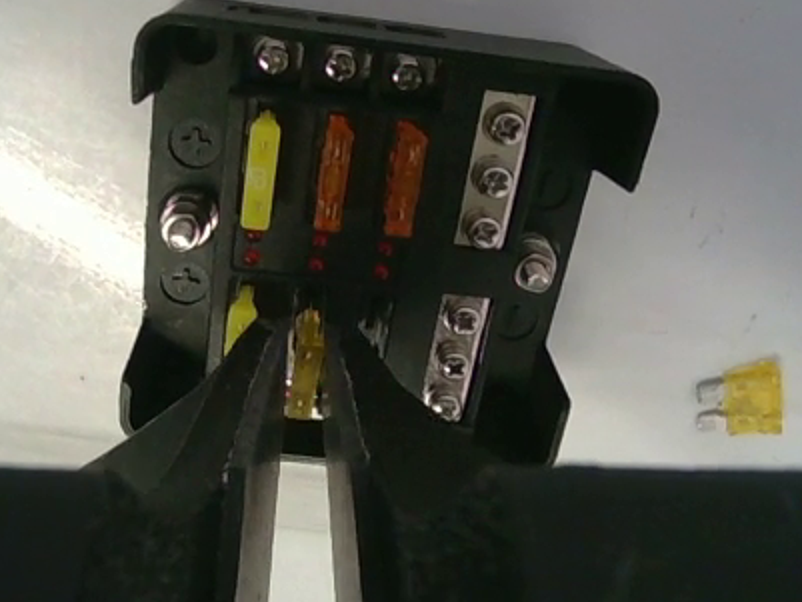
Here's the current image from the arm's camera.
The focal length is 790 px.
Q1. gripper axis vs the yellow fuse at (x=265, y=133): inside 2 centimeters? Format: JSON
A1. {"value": false}

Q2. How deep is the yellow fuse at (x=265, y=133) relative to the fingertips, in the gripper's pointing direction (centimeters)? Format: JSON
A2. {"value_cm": 1.9}

